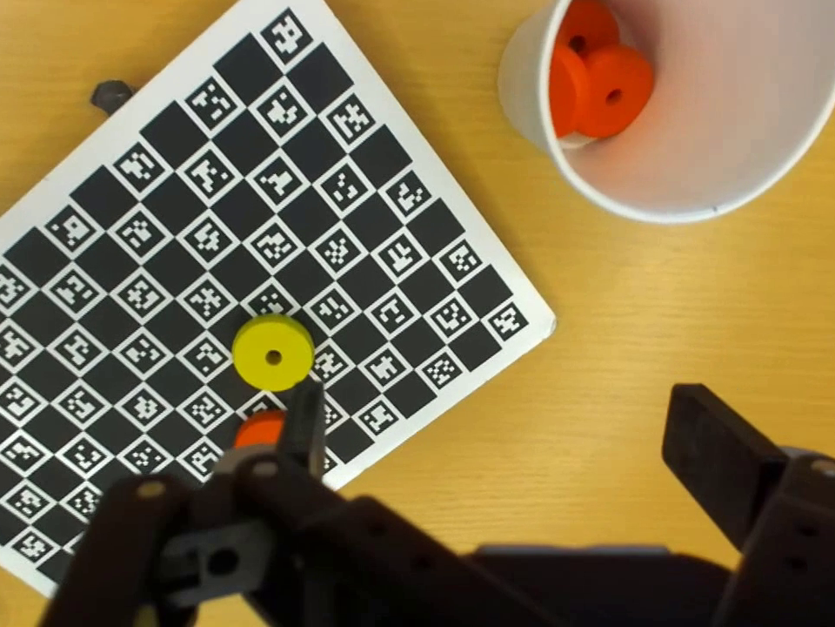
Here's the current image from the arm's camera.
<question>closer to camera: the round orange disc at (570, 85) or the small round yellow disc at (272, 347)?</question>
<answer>Pretty sure it's the round orange disc.</answer>
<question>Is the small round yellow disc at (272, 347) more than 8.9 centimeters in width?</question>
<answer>No</answer>
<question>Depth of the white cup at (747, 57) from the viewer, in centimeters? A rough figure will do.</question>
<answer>I'd say 21 centimeters.</answer>
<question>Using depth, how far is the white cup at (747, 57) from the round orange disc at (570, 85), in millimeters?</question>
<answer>Around 58 millimeters, point to point.</answer>
